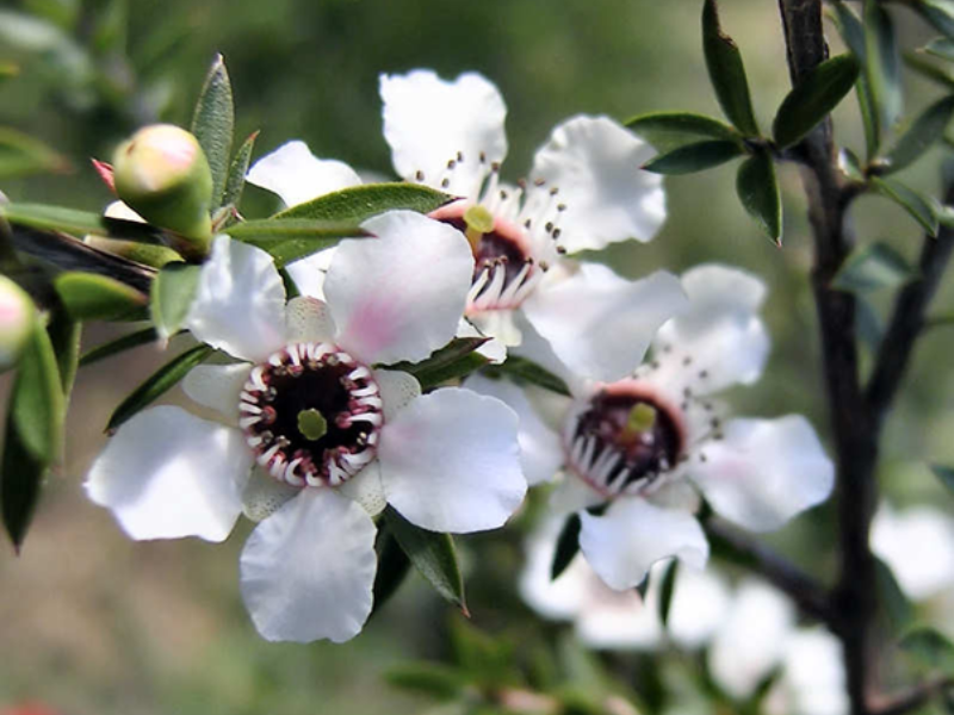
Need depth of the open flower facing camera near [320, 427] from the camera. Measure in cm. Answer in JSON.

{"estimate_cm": 6.7}

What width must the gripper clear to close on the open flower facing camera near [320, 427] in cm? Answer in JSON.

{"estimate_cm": 1.4}

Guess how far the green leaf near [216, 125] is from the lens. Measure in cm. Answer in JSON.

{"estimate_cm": 6.7}

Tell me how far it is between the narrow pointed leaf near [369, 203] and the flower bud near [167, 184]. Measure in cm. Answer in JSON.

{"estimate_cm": 0.7}

